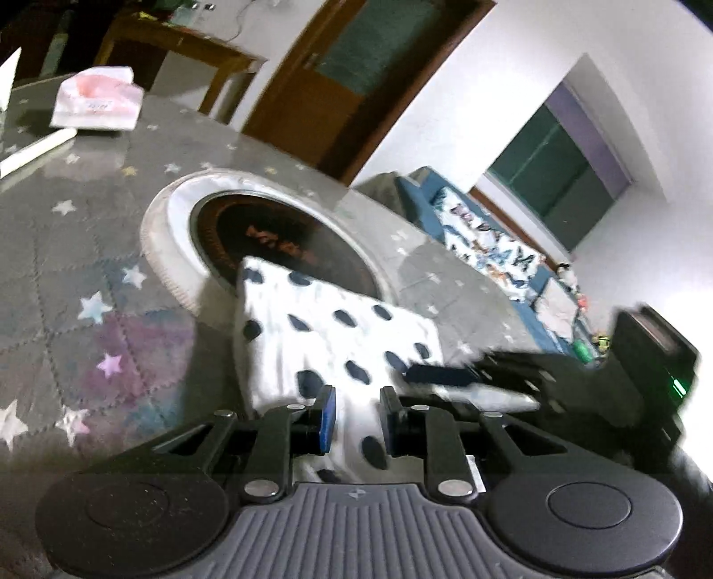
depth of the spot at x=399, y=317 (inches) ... 12.5
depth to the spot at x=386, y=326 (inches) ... 11.5
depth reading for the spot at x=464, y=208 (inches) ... 85.7
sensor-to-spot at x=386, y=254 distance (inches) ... 19.6
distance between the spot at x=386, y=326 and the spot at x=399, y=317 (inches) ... 1.2
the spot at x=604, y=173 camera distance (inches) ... 107.9
